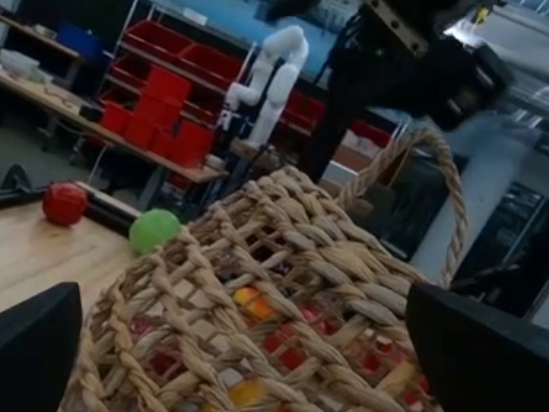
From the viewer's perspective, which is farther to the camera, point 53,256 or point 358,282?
point 53,256

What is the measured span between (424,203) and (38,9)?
3.931 meters

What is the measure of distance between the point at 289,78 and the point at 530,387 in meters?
2.455

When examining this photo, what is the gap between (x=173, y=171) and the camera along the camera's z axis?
2317 mm

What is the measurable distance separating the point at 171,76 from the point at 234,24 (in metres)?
2.555

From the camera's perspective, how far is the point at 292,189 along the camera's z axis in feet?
0.789

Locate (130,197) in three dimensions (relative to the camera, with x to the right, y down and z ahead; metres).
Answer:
(-1.015, -0.057, 3.220)

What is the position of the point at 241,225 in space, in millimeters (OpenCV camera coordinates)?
(-17, 10, 233)

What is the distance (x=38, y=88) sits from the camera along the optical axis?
2484 millimetres

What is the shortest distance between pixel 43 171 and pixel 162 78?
5.531 ft

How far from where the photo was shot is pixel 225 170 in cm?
256.6

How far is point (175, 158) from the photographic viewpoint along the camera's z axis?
2.312 meters

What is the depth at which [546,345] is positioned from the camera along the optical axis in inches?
3.10

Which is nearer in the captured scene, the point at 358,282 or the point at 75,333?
the point at 75,333

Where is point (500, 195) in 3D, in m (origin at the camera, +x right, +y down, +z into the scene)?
(2.073, -0.095, 4.727)

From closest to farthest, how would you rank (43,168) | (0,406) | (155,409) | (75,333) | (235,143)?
(0,406), (75,333), (155,409), (235,143), (43,168)

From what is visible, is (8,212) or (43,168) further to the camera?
(43,168)

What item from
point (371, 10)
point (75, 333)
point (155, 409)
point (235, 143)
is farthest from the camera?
point (235, 143)

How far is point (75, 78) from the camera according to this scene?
13.270 ft

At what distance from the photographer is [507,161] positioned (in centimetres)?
473.3

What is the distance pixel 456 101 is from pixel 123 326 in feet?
0.862

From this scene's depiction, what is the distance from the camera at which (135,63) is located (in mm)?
3576

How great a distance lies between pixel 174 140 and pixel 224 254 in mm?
2148
